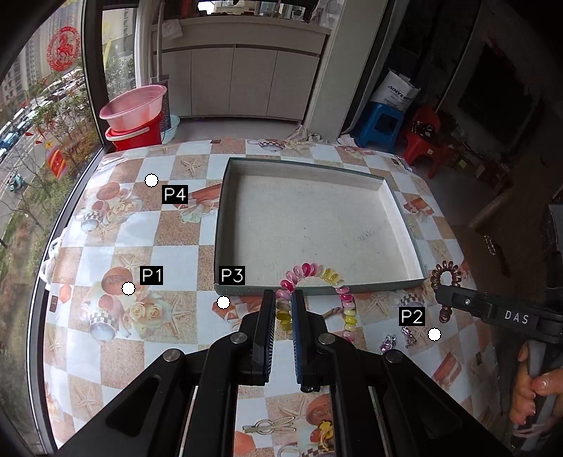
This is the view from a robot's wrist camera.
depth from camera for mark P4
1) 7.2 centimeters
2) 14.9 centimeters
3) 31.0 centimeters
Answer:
3
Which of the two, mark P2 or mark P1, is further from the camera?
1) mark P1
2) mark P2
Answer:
2
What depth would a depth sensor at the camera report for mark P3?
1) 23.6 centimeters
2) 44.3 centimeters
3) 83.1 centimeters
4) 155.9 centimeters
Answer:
1
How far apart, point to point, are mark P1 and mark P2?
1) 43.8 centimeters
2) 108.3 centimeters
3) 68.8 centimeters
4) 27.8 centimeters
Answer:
1
